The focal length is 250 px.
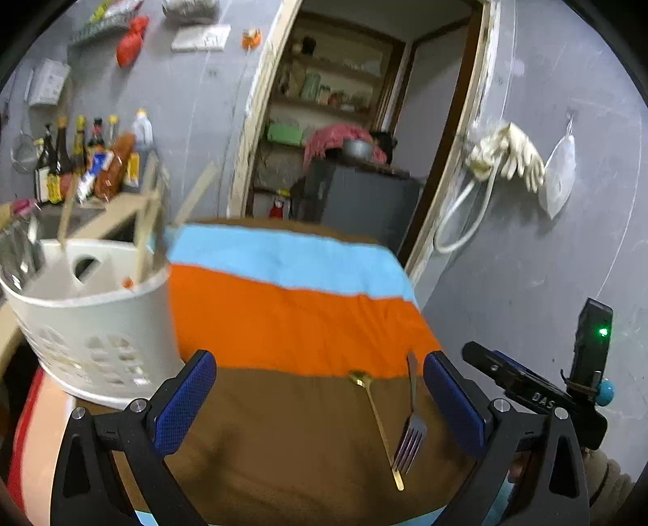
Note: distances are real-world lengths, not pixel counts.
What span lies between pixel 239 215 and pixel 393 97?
166.0 cm

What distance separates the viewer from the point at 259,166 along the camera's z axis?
181.8 cm

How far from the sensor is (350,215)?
1178 millimetres

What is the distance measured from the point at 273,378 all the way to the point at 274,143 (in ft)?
6.41

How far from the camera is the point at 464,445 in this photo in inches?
2.43

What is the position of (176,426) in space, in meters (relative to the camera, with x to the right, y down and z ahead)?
(-0.051, 0.051, 0.067)

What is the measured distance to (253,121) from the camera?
1.965 ft

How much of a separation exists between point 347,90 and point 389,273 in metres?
1.91

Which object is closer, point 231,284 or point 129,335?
point 129,335

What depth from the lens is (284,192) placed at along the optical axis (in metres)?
1.83

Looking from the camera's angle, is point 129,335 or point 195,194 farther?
point 195,194

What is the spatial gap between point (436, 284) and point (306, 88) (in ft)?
5.58

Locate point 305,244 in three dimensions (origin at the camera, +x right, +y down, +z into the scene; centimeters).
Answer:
(-2.8, -7.1, 46.3)

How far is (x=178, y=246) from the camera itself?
355mm

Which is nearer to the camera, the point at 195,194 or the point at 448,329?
the point at 195,194

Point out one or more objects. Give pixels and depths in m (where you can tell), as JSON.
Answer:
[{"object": "gold spoon", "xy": [376, 420], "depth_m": 0.213}, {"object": "white utensil holder", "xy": [94, 319]}, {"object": "striped cloth", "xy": [290, 319], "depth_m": 0.309}, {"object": "silver fork", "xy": [410, 424], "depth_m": 0.213}]

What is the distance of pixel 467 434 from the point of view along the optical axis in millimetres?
62

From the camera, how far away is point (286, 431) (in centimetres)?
18.5
